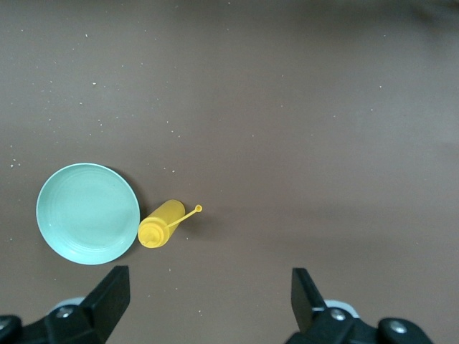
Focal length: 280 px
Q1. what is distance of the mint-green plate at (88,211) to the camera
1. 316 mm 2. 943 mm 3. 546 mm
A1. 3.

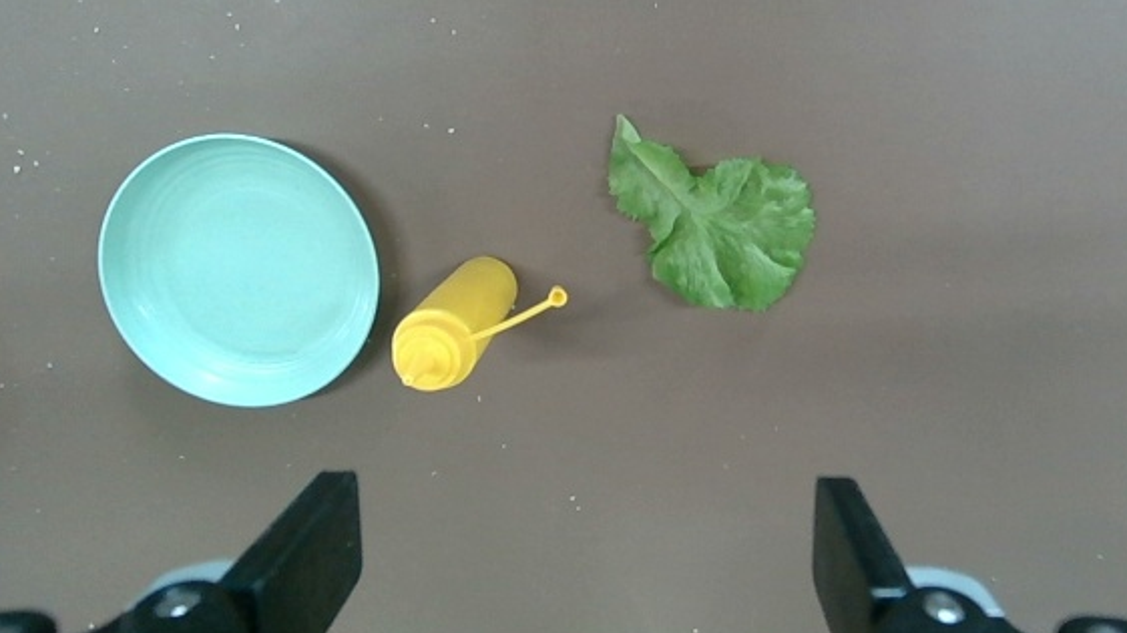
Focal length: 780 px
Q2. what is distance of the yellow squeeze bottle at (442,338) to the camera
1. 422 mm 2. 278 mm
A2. 1.

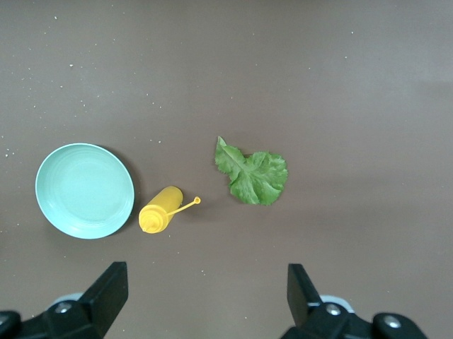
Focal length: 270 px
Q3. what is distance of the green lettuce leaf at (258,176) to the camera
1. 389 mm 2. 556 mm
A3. 2.

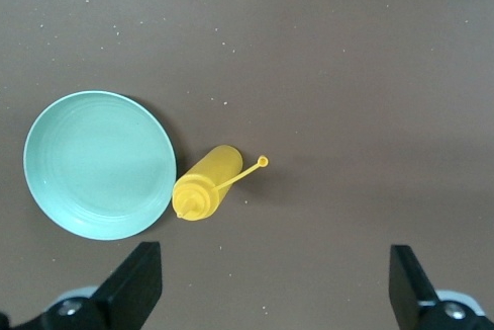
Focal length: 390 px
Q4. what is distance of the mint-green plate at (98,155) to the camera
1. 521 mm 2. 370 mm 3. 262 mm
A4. 1.

